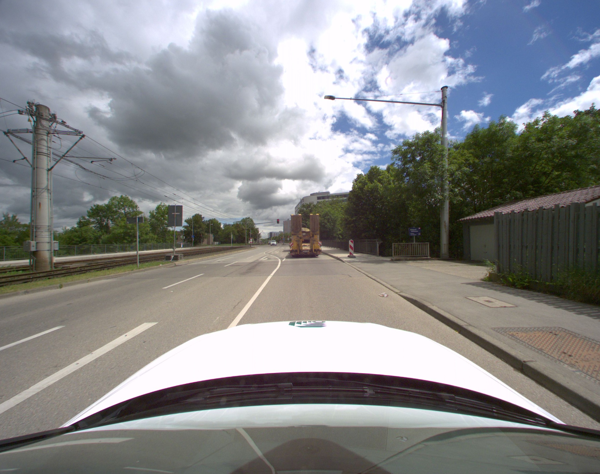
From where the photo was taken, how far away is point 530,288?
5520 millimetres

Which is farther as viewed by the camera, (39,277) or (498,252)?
(39,277)

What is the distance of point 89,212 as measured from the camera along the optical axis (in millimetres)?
47810

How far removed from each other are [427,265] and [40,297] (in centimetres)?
1450

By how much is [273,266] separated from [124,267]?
8742 mm

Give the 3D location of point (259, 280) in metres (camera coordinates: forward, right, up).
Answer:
(8.37, -1.66, -1.65)

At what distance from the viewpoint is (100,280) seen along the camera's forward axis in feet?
29.6

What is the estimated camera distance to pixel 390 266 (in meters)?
10.9

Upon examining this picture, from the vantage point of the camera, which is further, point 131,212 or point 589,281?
point 131,212

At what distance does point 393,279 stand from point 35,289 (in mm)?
11285

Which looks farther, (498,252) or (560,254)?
(498,252)

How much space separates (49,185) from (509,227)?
66.1ft

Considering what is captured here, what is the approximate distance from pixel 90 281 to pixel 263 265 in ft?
24.6

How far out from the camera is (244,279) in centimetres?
879

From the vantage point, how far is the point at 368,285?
283 inches

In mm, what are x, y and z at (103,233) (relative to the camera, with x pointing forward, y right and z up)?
(42139, -37731, 428)

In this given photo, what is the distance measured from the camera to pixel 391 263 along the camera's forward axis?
1256cm

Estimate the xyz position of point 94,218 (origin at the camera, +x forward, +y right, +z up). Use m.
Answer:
(46.50, -43.54, 3.59)

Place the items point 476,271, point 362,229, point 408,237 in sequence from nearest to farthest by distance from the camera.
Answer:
1. point 476,271
2. point 408,237
3. point 362,229

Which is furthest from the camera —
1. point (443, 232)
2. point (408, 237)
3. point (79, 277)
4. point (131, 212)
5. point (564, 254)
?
point (131, 212)

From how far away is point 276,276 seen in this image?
9.24 meters

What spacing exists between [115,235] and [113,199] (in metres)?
10.9

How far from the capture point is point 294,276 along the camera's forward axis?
9.24 metres
